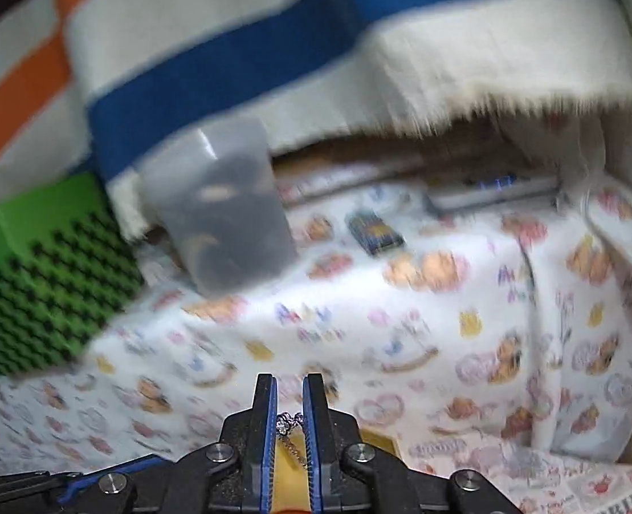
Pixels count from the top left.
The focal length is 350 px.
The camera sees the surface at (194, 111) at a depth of 239 millimetres.
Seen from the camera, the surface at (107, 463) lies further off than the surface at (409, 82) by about 129 millimetres.
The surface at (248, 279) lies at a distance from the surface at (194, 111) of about 137 millimetres.
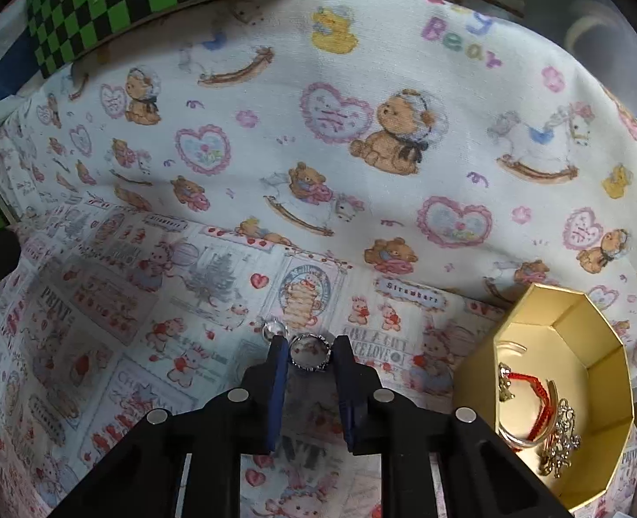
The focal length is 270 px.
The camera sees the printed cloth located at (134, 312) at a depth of 129 millimetres.
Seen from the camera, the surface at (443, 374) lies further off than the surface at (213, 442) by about 65 millimetres.
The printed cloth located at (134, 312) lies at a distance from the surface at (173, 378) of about 49 millimetres.
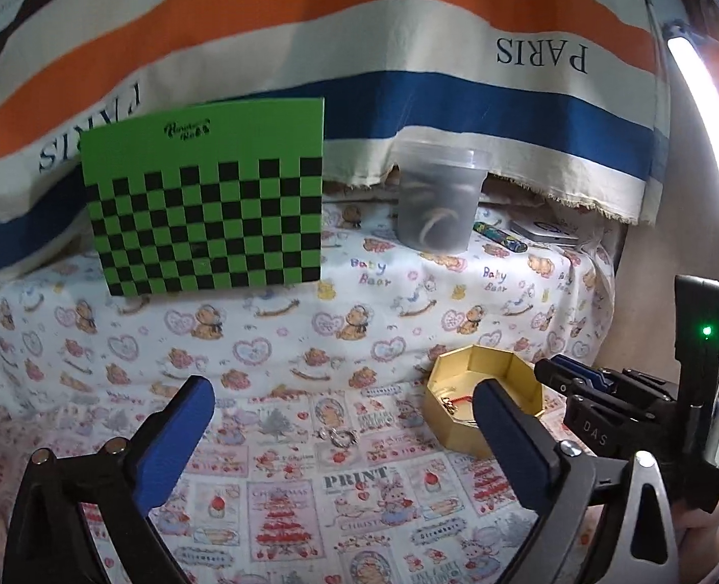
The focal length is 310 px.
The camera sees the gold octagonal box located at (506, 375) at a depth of 330 millimetres.
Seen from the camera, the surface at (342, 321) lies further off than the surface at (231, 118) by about 121 millimetres.
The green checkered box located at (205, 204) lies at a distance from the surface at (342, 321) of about 154 millimetres.
